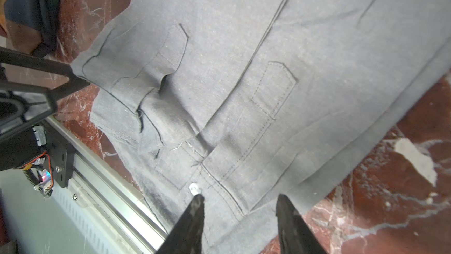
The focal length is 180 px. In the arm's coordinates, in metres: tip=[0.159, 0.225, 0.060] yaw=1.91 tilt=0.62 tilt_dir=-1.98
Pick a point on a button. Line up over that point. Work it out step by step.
Button: at (195, 188)
Spot straight below the gripper: (261, 171)
Error right in the picture ≈ -0.059 m
Error up in the picture ≈ -0.023 m
Picture right, in the arm's axes = (cos(yaw), sin(yaw)) = (cos(1.91), sin(1.91)) = (-0.333, 0.943)
Picture up, in the arm's axes = (-sin(yaw), cos(yaw)) = (-0.943, -0.333)
Move = error right × picture right + error up × picture up = -0.059 × (-0.333, 0.943) + (-0.023) × (-0.943, -0.333) = (0.041, -0.048) m
Goal = tip + move = (0.159, 0.225) + (0.041, -0.048) = (0.200, 0.177) m
Length of the move = √(0.041² + (-0.048)²) = 0.063 m
Lined up already (within 0.02 m)? 0.063 ≥ 0.02, so no
